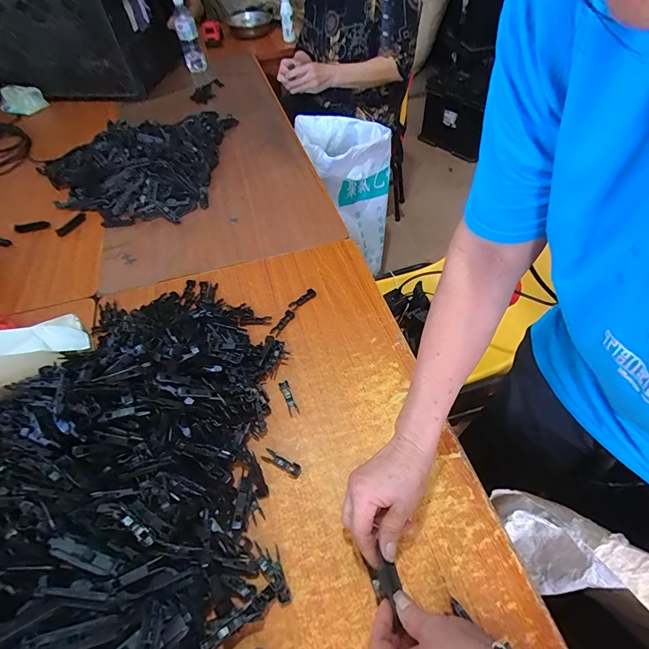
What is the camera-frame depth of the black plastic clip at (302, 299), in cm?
63.4
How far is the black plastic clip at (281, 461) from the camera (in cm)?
47.2
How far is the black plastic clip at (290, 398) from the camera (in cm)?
52.7
